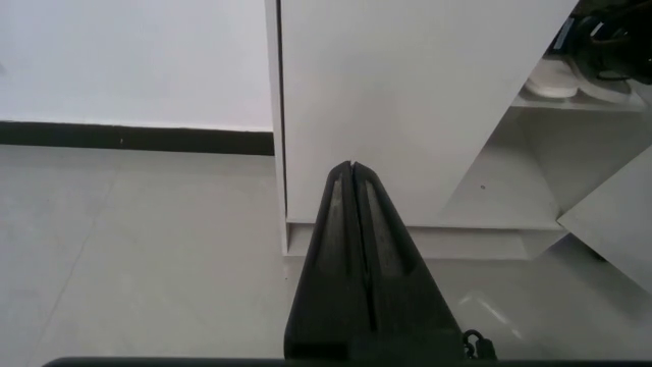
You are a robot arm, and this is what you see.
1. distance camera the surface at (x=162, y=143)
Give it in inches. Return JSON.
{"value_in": 30.2}
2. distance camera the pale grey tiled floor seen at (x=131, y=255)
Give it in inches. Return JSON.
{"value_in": 25.4}
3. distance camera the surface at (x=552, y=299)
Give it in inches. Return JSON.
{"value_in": 26.1}
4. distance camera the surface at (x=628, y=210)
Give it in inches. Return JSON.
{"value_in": 19.0}
